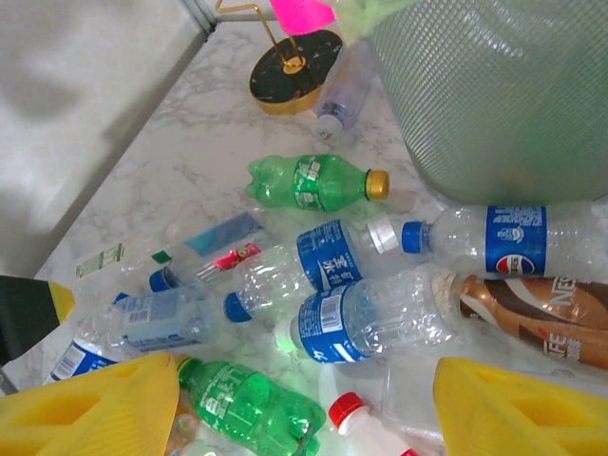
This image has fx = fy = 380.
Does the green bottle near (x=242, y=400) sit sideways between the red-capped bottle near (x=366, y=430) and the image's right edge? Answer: No.
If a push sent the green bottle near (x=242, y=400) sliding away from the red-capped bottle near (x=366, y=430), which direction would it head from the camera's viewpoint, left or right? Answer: Left.
